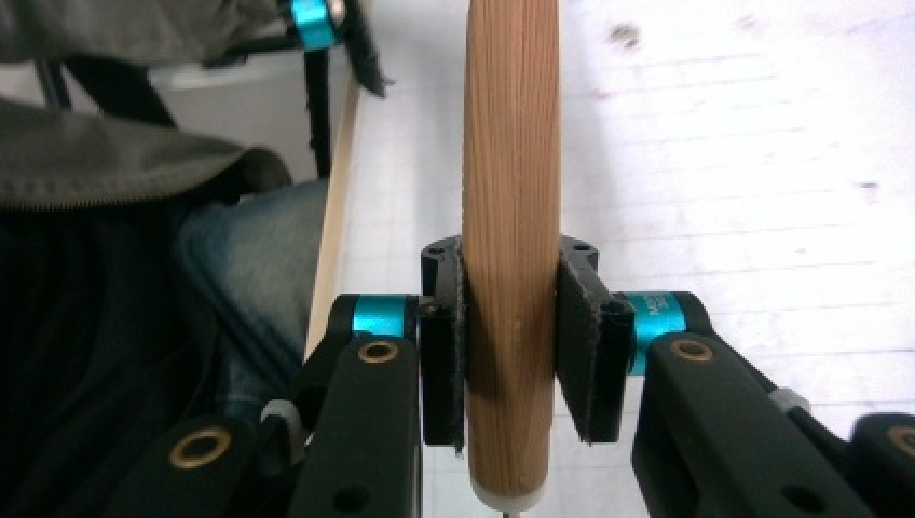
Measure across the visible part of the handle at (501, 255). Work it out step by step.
True size ≈ 1.7 cm
Endpoints: (465, 255), (557, 255)
Size in pixels = 557 − 465 = 92 px
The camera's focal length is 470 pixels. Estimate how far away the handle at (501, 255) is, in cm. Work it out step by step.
Distance = focal length × true size ÷ size in pixels = 470 × 1.7 ÷ 92 = 8.7 cm
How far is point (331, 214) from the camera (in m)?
0.26
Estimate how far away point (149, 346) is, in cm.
27.2
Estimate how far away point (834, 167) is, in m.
0.23
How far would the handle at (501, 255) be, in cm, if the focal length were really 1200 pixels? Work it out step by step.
Distance = focal length × true size ÷ size in pixels = 1200 × 1.7 ÷ 92 = 22.2 cm
